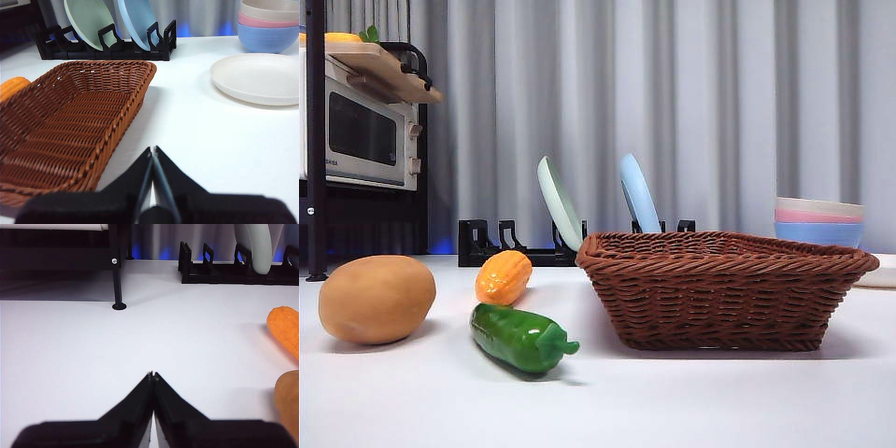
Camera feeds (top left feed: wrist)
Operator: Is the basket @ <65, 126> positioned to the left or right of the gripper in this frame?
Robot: left
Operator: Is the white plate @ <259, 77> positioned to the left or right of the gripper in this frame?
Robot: right
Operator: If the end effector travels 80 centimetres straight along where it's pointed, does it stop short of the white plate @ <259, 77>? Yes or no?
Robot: no
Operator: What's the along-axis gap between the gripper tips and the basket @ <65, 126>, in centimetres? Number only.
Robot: 18
